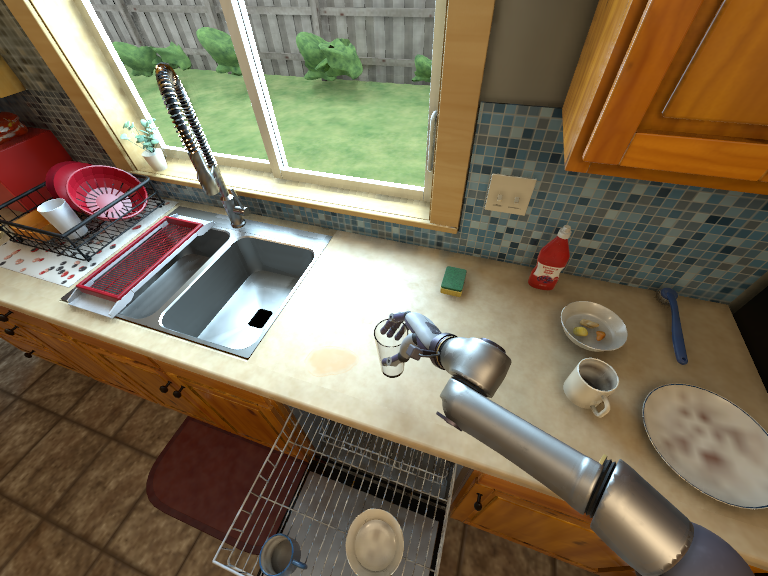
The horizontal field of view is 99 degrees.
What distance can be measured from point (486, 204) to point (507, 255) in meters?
0.21

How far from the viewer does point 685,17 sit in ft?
1.25

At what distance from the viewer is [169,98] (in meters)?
0.78

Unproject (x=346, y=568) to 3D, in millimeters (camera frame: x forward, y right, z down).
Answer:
(1148, -131, 980)

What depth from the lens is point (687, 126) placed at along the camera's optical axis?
46.2 centimetres

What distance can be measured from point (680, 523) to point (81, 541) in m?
2.05

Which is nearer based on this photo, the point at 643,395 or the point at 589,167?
the point at 589,167

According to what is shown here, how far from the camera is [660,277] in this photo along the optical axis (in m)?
0.96

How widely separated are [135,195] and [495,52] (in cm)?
141.9

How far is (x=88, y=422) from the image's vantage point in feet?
5.62

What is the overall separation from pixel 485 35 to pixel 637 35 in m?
0.37

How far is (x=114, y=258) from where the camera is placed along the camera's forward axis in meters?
1.12

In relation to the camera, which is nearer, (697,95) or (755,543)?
(697,95)

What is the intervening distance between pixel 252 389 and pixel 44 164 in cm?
143.8

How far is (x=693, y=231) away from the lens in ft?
2.75

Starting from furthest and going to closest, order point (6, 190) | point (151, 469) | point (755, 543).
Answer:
point (151, 469)
point (6, 190)
point (755, 543)

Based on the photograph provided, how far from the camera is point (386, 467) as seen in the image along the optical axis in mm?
1385

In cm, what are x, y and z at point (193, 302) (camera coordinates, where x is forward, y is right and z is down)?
(110.4, -64.0, 4.9)

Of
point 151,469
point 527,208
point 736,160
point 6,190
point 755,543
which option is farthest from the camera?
point 151,469

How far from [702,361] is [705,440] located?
227 mm

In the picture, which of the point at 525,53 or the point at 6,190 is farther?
the point at 6,190

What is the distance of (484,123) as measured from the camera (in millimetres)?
817

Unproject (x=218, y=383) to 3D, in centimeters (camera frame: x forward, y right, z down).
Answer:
(99.8, -50.3, 29.0)
